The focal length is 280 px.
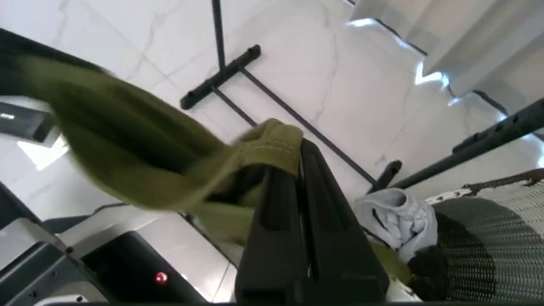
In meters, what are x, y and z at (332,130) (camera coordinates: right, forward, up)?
(0.236, 1.041, 0.086)

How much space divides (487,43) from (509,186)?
652 millimetres

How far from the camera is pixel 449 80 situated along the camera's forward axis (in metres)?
1.147

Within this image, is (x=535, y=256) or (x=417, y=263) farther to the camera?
(x=417, y=263)

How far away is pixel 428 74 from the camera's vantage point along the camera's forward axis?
113.9cm

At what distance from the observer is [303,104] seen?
1071mm

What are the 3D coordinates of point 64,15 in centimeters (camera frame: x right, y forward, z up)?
(-85.0, 111.5, 56.6)

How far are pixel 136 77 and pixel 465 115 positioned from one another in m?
1.328

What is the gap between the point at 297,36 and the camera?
1199 millimetres

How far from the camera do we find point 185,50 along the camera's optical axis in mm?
1116

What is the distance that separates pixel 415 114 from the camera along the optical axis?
3.620ft

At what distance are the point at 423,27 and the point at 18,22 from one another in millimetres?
1630

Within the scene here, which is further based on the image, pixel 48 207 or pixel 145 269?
pixel 48 207

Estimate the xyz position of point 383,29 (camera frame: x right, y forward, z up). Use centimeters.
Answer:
(52.1, 125.4, 56.9)

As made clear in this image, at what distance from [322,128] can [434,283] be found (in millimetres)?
618

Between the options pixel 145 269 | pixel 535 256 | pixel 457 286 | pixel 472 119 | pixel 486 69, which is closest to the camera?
pixel 145 269

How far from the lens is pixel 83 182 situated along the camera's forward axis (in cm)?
86.9

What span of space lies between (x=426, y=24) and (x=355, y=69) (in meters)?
0.329

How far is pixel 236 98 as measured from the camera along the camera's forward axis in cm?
105.6

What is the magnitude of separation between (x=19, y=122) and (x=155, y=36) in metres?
0.566

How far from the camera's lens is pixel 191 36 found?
3.755 feet

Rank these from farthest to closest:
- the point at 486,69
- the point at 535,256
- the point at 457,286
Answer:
the point at 486,69, the point at 457,286, the point at 535,256

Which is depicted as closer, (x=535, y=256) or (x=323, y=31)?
(x=535, y=256)
